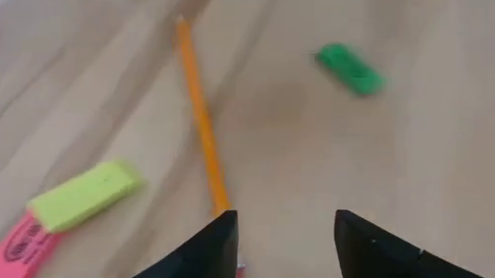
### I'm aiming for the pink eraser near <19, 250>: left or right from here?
Left.

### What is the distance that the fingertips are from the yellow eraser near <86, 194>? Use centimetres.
10.8 centimetres.

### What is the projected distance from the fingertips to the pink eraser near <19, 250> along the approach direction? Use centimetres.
3.2 centimetres.

